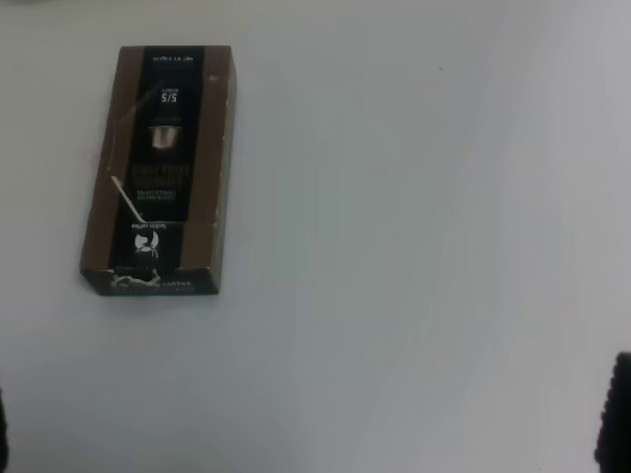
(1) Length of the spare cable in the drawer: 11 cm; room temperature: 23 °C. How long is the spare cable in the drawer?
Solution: 11 cm
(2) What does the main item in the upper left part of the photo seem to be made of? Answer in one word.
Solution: Cardboard
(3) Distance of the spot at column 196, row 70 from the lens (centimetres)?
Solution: Approximately 42.3 centimeters
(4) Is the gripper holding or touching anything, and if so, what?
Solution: The gripper does not appear to be holding or touching anything.
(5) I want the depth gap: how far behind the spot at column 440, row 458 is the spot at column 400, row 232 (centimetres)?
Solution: Approximately 6.2 centimeters
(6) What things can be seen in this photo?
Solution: A brown and black coffee box lies on a pale surface, with dark gripper tips at the left and right edges.
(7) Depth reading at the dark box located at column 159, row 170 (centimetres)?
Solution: Approximately 38.8 centimeters
